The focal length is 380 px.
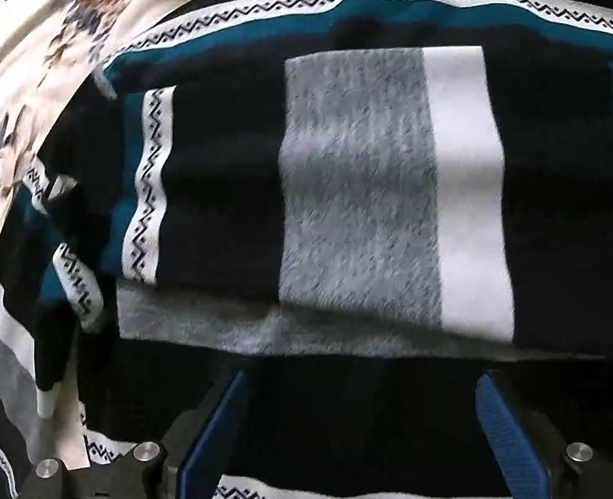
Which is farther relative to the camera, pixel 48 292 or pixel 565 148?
pixel 48 292

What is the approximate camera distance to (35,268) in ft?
0.691

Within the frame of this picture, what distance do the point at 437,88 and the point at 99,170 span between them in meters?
0.209

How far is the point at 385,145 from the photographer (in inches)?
6.62

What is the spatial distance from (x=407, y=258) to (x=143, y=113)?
181mm

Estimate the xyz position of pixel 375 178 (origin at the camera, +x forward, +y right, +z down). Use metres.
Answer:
(0.168, 0.031, -0.033)

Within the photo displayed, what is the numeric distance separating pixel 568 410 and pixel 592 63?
0.189m

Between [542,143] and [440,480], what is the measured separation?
0.178 meters

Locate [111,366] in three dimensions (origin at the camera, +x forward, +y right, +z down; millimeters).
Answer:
(205, -125, 69)

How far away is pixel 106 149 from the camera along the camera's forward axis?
219 mm

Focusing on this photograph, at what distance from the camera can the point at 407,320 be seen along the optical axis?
16.0cm

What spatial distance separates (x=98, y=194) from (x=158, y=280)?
0.258 feet

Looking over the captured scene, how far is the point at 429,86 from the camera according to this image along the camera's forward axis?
166 mm

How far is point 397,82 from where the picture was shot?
17.0 cm

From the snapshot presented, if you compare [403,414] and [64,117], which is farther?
[64,117]

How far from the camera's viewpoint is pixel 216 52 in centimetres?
20.2

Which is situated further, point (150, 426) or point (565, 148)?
point (150, 426)

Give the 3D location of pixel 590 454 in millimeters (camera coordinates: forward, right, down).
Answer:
(56, 62, 45)

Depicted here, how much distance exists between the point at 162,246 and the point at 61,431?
0.592ft

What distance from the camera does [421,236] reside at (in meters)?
0.162

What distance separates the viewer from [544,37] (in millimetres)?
153
